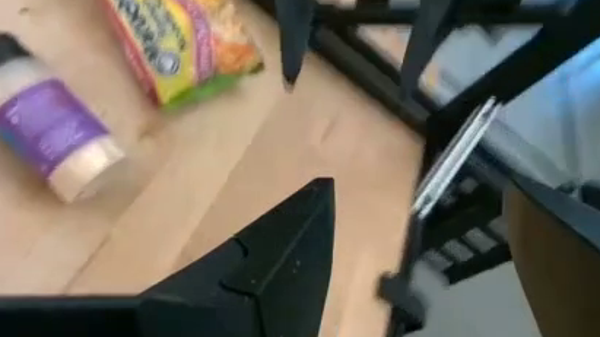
Which side of the fingers is the bottle @ (44, 120) on, and how far over in centimeters?
21 left

Would the hand remain short of the bottle @ (44, 120) following a 10 centimeters forward move along its axis? (yes/no)
Yes

